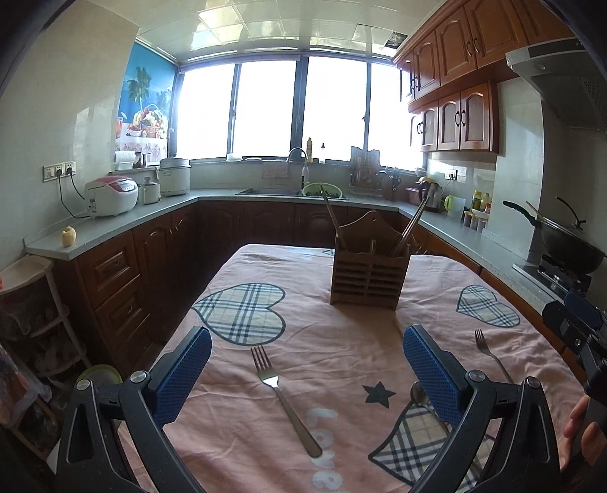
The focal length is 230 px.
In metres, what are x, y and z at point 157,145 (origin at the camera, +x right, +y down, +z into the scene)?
(-1.357, -1.078, 1.722)

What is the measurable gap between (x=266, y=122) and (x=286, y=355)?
2101mm

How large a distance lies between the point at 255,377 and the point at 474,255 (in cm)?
91.4

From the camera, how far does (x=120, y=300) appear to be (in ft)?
2.734

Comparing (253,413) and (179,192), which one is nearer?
(253,413)

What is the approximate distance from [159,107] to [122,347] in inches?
80.05

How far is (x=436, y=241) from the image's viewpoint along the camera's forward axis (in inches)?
42.33

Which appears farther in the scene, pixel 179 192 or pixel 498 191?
pixel 179 192

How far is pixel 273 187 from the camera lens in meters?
2.054

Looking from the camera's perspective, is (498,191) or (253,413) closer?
(253,413)

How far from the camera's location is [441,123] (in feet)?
4.417

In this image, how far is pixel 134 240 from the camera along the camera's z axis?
0.929 m

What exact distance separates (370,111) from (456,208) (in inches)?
46.54

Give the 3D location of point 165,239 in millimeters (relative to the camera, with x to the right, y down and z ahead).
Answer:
(-800, -128, 1222)

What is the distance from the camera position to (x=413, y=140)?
184.0cm

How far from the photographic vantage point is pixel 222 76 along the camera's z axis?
1708 mm

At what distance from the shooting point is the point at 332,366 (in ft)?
0.964

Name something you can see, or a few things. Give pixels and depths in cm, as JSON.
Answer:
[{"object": "pink tablecloth", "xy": [342, 341], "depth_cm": 34.4}, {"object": "fork", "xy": [283, 398], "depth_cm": 24.4}, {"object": "wooden holder", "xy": [367, 273], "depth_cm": 45.1}]
